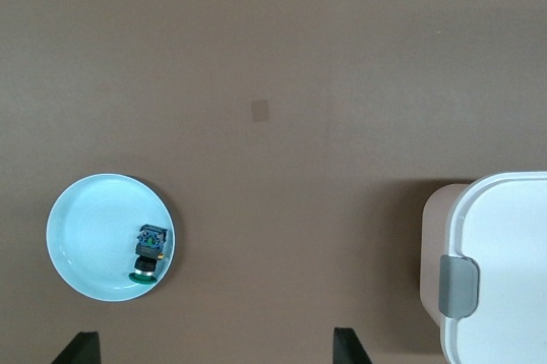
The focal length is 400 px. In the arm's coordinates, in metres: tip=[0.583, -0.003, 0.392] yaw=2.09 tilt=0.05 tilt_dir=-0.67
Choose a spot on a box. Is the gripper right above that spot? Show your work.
Box: at (514, 284)
Spot straight below the gripper: (249, 201)
Error right in the image ≈ 0.278 m
Error up in the image ≈ -0.070 m
Image right, in the arm's axes = (cos(yaw), sin(yaw)) = (cos(2.09), sin(2.09)) = (-0.496, 0.868)
Image up, in the arm's axes = (-sin(yaw), cos(yaw)) = (-0.868, -0.496)
Move = error right · image right + error up · image up = 0.278 · (-0.496, 0.868) + (-0.070) · (-0.868, -0.496) = (-0.077, 0.276) m
Goal = tip + move = (0.583, -0.003) + (-0.077, 0.276) = (0.506, 0.273) m
Length of the move = √((-0.077)² + 0.276²) = 0.287 m
Lined up (within 0.02 m)? 0.287 ≥ 0.02, so no
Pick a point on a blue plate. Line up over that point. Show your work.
Blue plate: at (110, 236)
Spot straight below the gripper: (249, 201)
Error right in the image ≈ -0.203 m
Error up in the image ≈ -0.047 m
Image right, in the arm's axes = (cos(yaw), sin(yaw)) = (cos(2.09), sin(2.09)) = (-0.496, 0.868)
Image up, in the arm's axes = (-sin(yaw), cos(yaw)) = (-0.868, -0.496)
Move = error right · image right + error up · image up = -0.203 · (-0.496, 0.868) + (-0.047) · (-0.868, -0.496) = (0.141, -0.153) m
Goal = tip + move = (0.583, -0.003) + (0.141, -0.153) = (0.724, -0.156) m
Length of the move = √(0.141² + (-0.153)²) = 0.208 m
Lined up to begin with (within 0.02 m)? 0.208 ≥ 0.02, so no
